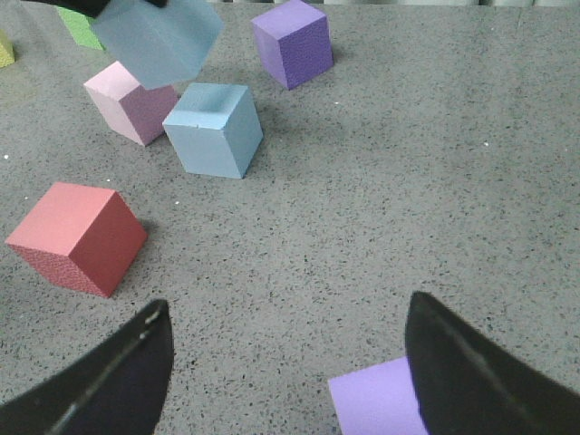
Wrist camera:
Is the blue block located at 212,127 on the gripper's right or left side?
left
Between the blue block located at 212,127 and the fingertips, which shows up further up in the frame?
the blue block located at 212,127
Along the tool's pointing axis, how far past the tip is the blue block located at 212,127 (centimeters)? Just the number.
27.0
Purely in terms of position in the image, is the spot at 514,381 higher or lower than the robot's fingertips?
lower
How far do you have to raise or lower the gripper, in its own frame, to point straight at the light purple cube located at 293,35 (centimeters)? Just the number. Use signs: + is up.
+7.4
